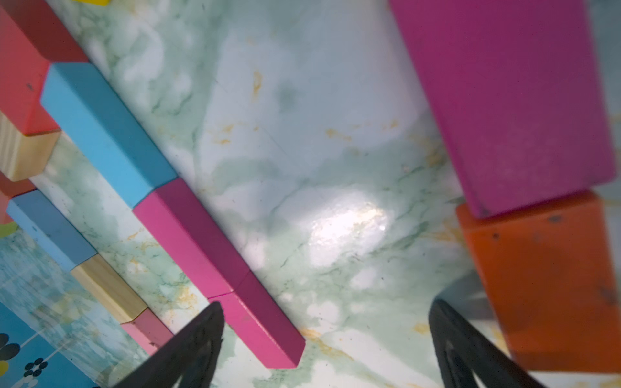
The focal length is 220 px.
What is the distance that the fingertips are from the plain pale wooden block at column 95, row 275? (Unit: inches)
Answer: approx. 8.0 inches
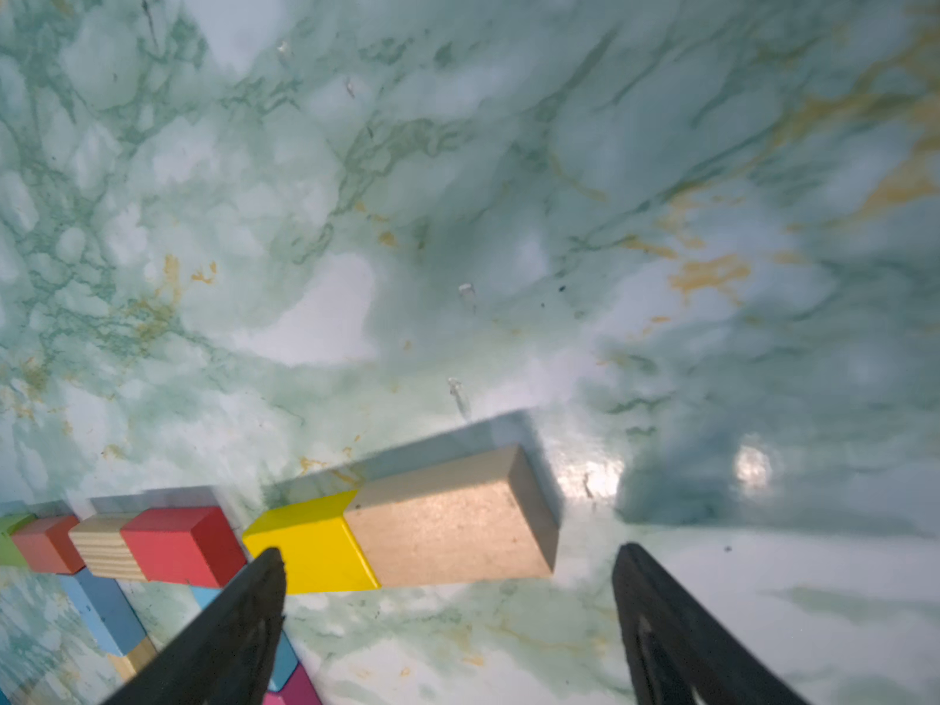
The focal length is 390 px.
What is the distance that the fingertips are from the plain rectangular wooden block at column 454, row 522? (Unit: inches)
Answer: approx. 0.6 inches
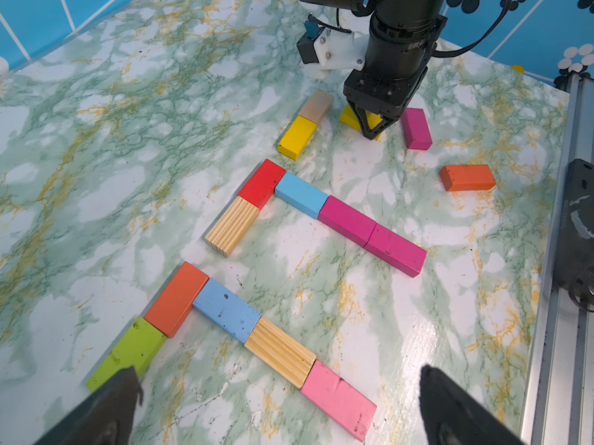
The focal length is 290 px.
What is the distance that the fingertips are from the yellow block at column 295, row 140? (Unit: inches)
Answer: approx. 12.5 inches
